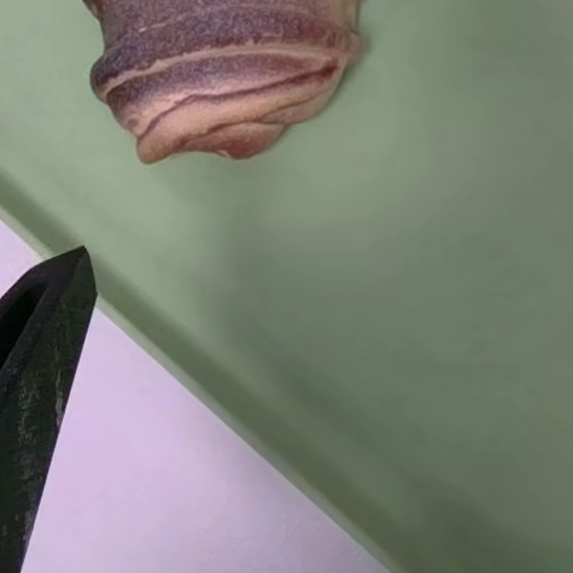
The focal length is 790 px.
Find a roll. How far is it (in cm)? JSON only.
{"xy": [224, 1], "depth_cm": 17.3}
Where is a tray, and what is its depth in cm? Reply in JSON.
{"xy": [571, 229], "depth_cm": 18.9}
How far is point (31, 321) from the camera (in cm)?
9.8
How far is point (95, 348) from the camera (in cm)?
21.6
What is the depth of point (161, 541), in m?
0.204
